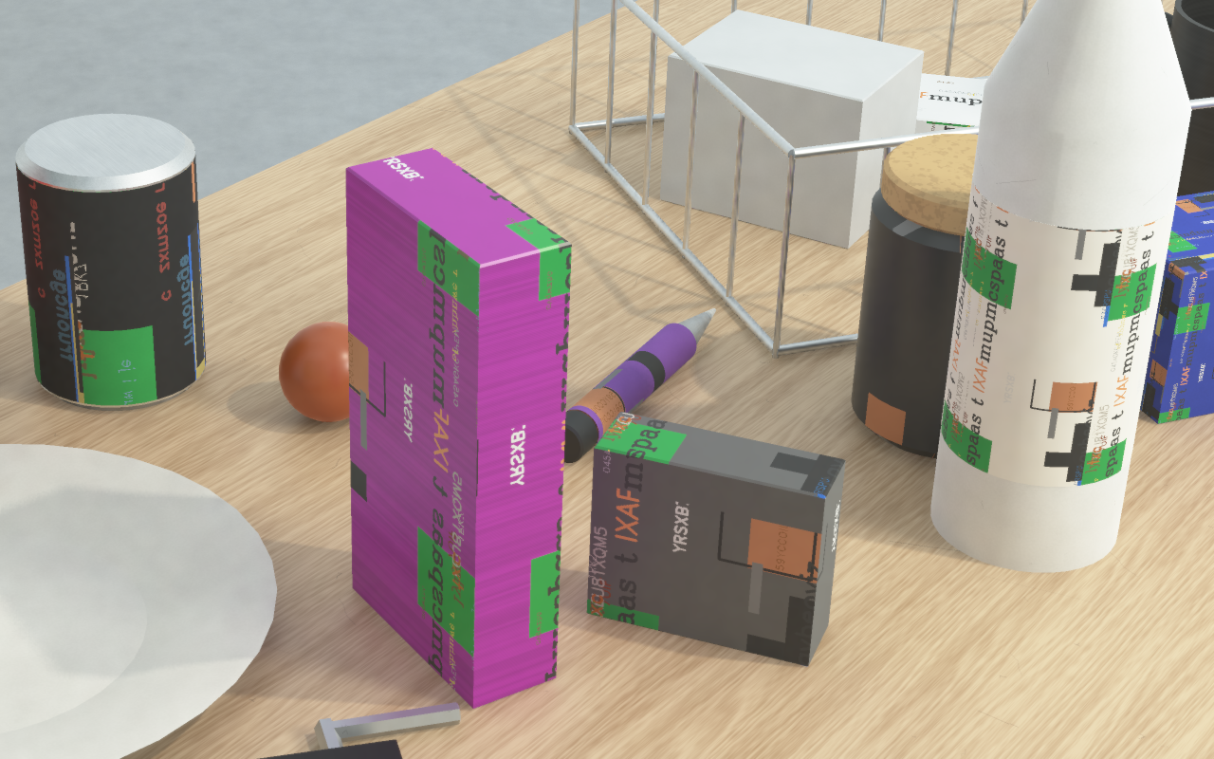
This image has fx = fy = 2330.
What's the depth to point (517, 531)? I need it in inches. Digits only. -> 31.7
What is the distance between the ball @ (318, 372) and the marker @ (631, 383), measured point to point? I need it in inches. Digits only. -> 5.3
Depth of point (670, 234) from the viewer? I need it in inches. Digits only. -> 45.9
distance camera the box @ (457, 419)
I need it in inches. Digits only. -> 30.9
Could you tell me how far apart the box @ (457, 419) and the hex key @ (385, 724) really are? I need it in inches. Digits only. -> 4.5
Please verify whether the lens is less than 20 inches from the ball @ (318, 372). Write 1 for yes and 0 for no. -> 0
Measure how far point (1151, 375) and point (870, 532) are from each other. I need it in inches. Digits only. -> 6.7
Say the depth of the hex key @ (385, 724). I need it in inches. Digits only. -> 32.0
